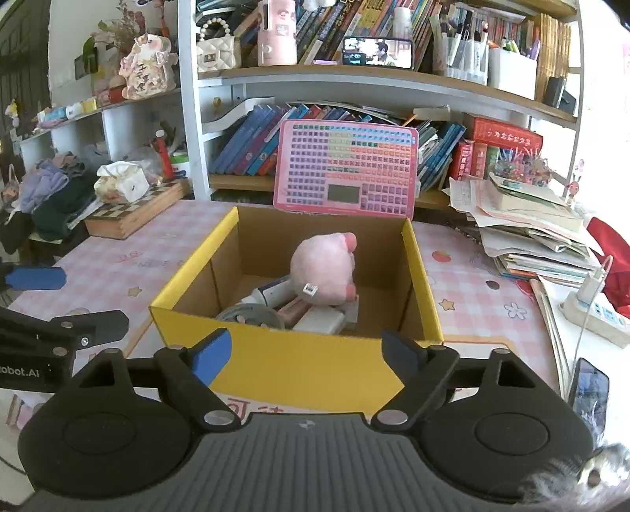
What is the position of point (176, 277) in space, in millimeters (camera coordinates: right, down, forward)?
(-123, 14, 266)

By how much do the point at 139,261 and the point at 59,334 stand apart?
0.446m

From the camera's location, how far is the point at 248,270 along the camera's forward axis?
0.457 metres

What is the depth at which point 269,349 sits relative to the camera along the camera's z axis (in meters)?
0.224

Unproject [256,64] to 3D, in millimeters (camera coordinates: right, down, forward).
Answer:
(-115, -475, 587)

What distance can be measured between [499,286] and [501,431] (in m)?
0.492

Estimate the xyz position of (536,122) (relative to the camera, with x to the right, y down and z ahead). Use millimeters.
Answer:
(719, -434, 620)

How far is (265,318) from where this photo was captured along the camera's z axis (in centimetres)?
33.4

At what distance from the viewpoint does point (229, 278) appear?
1.320 feet

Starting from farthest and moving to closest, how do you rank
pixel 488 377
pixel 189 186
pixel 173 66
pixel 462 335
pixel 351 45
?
1. pixel 189 186
2. pixel 173 66
3. pixel 351 45
4. pixel 462 335
5. pixel 488 377

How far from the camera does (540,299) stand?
0.380 metres

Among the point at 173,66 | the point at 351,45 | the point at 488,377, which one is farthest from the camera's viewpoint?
the point at 173,66

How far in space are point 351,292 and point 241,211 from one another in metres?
0.195

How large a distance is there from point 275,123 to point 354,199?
28.2 centimetres

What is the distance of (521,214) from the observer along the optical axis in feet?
1.440

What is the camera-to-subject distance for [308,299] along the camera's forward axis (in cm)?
31.2

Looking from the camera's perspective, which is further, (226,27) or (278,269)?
(226,27)

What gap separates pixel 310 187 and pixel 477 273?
0.398 metres

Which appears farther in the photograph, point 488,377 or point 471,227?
point 471,227

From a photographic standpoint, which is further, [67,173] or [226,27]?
[67,173]

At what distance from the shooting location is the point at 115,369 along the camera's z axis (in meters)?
0.070

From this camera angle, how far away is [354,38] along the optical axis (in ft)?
1.627

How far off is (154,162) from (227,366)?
0.711 m
